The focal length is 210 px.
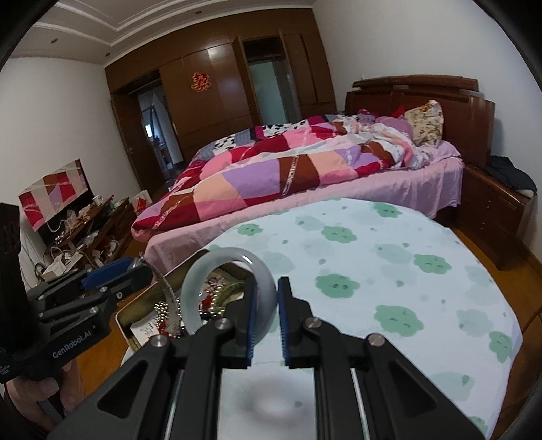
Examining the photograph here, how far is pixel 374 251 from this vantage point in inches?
12.36

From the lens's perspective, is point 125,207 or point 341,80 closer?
point 125,207

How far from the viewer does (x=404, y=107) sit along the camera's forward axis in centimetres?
122.3

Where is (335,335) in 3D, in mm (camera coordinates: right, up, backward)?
(27, -40, -70)

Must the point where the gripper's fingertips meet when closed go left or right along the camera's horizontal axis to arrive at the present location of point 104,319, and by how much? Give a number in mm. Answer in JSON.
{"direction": "left", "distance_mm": 98}

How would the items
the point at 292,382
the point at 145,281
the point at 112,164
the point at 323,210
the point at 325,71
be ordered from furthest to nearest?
the point at 325,71 → the point at 112,164 → the point at 323,210 → the point at 292,382 → the point at 145,281

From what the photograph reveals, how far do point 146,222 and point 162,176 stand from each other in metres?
3.486

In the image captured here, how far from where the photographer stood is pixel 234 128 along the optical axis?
2.955m

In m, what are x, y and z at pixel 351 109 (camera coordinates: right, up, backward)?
(1.103, 1.545, -2.142)

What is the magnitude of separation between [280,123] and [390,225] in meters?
3.930

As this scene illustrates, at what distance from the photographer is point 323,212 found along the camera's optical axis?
1.450 feet

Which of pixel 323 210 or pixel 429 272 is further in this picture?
pixel 323 210

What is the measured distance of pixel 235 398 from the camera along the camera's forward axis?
177 millimetres

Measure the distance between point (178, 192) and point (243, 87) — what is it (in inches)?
100.44

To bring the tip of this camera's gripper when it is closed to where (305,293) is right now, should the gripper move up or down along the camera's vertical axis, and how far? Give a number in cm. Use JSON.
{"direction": "down", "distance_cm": 5.5}

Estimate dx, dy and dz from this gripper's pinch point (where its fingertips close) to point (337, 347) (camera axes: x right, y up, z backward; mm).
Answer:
(25, -5, 66)

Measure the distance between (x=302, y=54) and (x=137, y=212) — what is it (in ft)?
11.220

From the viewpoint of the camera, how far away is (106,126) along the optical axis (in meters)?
2.103

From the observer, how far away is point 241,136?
188.0cm

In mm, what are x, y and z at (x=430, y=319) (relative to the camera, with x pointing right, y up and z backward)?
(214, -115, -185)

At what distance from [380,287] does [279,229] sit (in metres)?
0.236

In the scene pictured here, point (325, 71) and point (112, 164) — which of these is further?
point (325, 71)

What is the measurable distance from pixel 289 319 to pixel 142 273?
12.9cm

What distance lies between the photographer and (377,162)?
91.5 cm

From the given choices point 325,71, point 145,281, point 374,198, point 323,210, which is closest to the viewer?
point 145,281

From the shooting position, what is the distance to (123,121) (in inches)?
98.39

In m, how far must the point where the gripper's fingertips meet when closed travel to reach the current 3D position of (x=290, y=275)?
0.204
